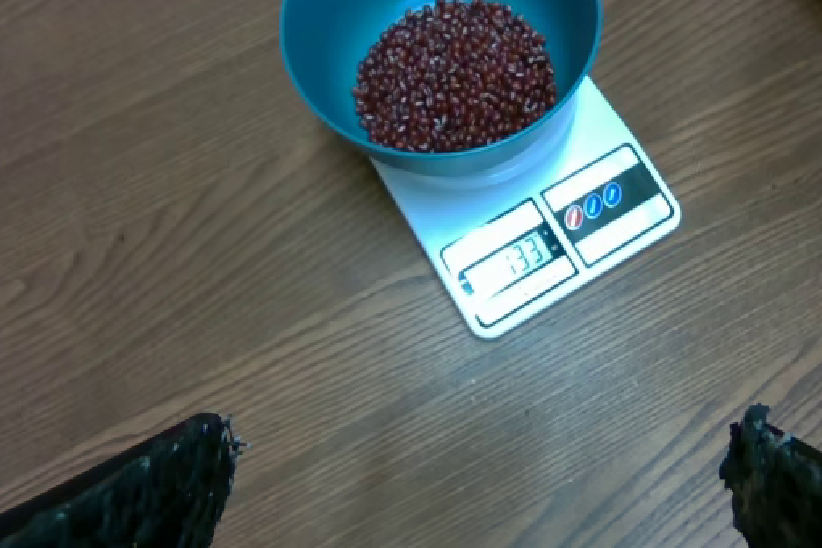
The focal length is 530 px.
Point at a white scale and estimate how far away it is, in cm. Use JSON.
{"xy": [526, 226], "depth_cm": 32.5}
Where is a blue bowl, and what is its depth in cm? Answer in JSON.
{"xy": [344, 0], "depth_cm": 30.9}
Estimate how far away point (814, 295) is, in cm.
32.9
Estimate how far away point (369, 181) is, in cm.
35.8
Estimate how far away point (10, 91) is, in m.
0.388
